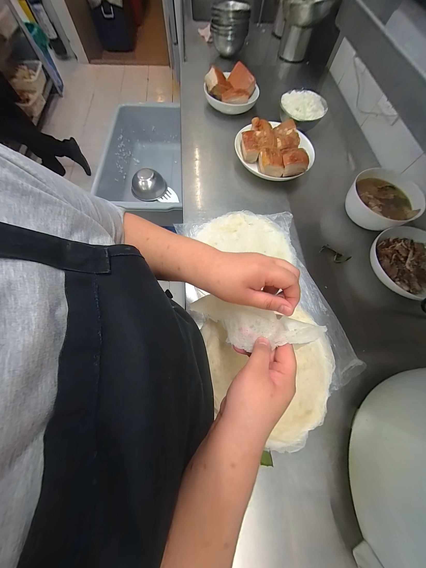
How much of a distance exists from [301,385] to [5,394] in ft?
1.342

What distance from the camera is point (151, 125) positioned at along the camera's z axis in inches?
36.00

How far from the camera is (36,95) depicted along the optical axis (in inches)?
62.77

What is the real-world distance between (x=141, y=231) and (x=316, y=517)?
22.84 inches

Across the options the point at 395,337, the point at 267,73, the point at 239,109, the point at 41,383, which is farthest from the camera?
the point at 267,73

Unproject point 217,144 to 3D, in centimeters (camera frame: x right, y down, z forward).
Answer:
(1.7, -50.8, 67.4)

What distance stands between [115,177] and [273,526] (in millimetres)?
1141

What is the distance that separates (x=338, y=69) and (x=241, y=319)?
120.9 centimetres

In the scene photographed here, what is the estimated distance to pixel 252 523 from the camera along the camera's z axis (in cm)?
31.5

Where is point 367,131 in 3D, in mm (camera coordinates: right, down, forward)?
(576, -569, 689)

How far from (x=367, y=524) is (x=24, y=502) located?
1.520ft

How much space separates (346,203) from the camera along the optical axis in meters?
0.552

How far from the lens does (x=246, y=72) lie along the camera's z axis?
0.671m

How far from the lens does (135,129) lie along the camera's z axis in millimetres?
920

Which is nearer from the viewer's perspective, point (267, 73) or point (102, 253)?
point (102, 253)

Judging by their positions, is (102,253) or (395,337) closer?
(102,253)

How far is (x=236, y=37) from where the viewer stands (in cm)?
82.3

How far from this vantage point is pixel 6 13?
4.242ft

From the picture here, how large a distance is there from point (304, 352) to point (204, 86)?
94.5 centimetres

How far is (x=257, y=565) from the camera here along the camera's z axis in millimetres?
299

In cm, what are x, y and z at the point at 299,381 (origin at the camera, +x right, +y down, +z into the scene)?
(17.0, 19.2, 36.2)

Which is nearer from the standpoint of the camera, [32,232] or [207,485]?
[32,232]

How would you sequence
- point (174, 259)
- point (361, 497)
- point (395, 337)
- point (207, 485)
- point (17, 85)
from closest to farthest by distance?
point (207, 485)
point (174, 259)
point (361, 497)
point (395, 337)
point (17, 85)
